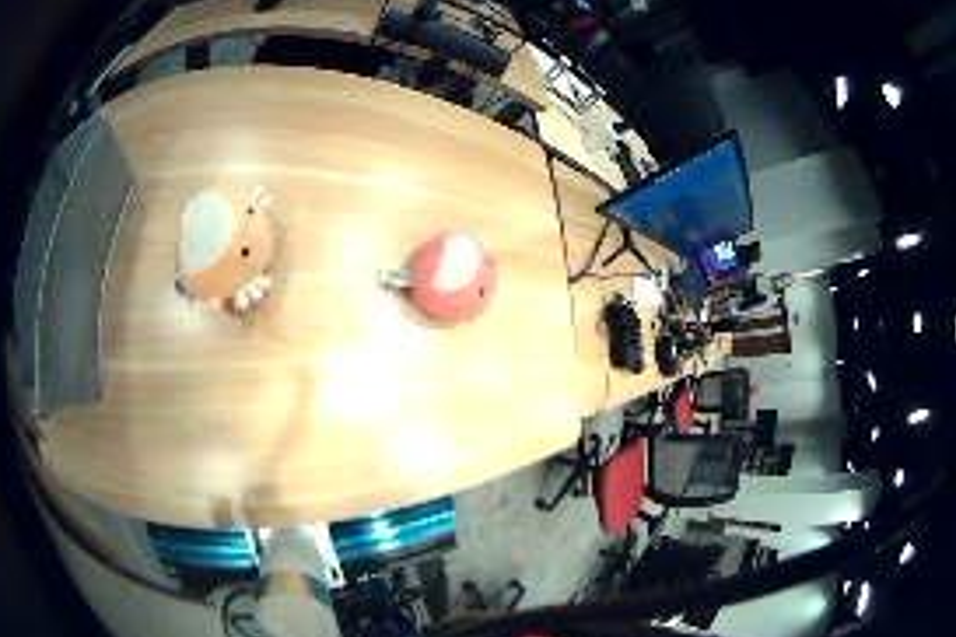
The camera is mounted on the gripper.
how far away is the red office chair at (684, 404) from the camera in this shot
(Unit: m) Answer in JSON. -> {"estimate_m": 1.674}
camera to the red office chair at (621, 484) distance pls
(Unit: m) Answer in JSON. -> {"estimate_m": 1.051}
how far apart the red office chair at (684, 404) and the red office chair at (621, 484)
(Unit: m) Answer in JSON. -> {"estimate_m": 1.119}
